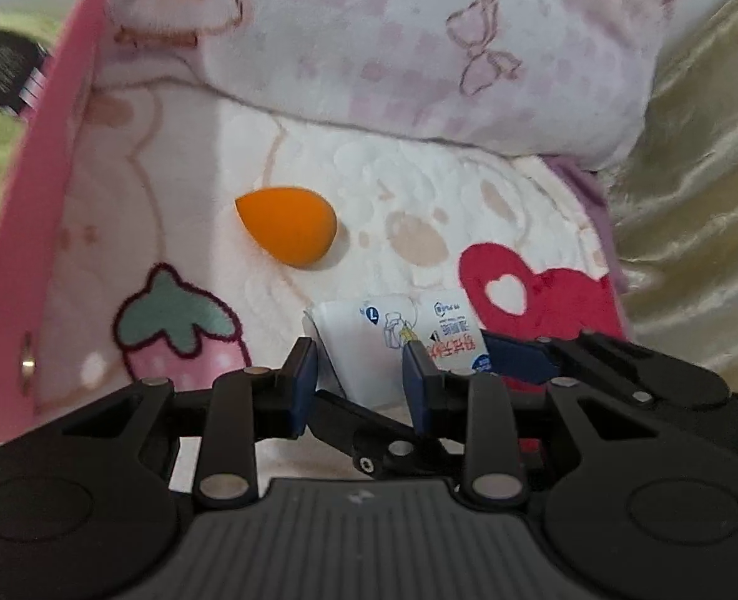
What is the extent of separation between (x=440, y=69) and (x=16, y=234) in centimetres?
27.7

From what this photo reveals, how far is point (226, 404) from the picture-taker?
9.0 cm

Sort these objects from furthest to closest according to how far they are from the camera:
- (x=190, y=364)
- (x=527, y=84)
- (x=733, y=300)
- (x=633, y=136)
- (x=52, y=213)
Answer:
(x=733, y=300) → (x=633, y=136) → (x=527, y=84) → (x=190, y=364) → (x=52, y=213)

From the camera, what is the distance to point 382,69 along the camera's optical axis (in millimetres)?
282

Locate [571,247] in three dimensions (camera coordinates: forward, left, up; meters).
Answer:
(0.393, -0.183, 0.044)

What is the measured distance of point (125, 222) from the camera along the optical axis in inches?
8.47

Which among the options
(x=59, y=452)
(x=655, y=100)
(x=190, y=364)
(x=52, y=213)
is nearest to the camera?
(x=59, y=452)

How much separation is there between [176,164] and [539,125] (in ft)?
0.94

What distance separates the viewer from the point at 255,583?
0.154ft

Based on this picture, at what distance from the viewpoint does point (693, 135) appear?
59.3 cm

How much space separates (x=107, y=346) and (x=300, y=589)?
0.608 feet

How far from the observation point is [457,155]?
36.1 cm

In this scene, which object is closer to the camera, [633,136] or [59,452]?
[59,452]

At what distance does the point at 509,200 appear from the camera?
1.229 ft

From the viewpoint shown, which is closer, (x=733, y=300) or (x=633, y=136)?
(x=633, y=136)

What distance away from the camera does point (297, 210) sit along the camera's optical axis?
240 mm

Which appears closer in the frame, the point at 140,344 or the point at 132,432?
the point at 132,432

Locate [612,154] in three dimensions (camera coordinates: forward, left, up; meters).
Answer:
(0.426, -0.258, 0.146)

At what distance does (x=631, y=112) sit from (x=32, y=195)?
472 millimetres

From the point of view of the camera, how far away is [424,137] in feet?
1.11

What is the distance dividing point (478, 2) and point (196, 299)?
26.3cm

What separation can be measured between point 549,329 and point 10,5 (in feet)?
1.34

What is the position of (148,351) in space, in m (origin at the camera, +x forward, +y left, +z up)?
(0.202, 0.103, -0.026)
